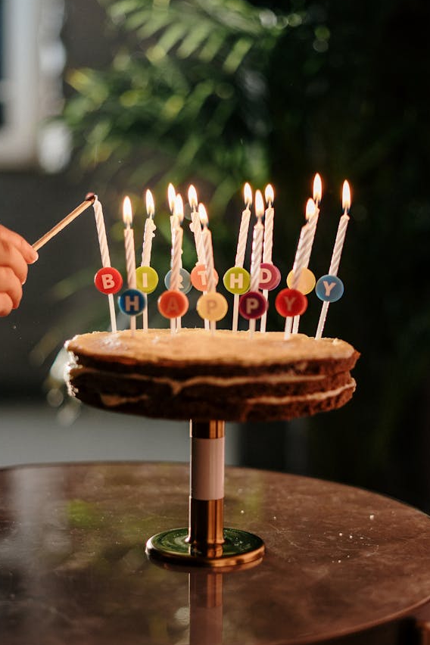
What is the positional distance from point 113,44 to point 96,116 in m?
2.97

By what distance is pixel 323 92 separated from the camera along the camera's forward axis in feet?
7.03

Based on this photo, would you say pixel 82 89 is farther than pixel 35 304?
No

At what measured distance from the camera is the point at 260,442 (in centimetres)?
285

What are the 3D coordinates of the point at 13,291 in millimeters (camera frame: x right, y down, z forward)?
(-216, -33, 1026)

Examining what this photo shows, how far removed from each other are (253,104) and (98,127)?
0.38 metres

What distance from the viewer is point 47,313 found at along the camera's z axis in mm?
5134

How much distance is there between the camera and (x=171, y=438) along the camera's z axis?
4.51 metres

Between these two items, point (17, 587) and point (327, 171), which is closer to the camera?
point (17, 587)

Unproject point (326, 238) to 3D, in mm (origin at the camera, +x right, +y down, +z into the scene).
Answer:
(245, -185, 2094)

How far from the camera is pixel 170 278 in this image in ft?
3.49

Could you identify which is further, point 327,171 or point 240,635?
point 327,171

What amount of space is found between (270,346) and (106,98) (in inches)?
57.7

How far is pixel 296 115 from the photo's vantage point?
6.97 feet

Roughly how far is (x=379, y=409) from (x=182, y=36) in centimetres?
274

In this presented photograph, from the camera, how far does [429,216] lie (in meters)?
2.11

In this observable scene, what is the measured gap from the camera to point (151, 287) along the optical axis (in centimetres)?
106

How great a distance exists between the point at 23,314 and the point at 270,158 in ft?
10.3

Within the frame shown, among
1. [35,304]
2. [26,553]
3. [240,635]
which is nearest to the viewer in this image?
[240,635]

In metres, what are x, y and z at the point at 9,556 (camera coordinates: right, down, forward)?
(-0.21, 0.24, 0.97)

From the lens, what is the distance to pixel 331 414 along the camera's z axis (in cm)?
222

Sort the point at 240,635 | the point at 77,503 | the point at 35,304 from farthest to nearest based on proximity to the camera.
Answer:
the point at 35,304 → the point at 77,503 → the point at 240,635

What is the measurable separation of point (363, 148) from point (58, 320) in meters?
3.11
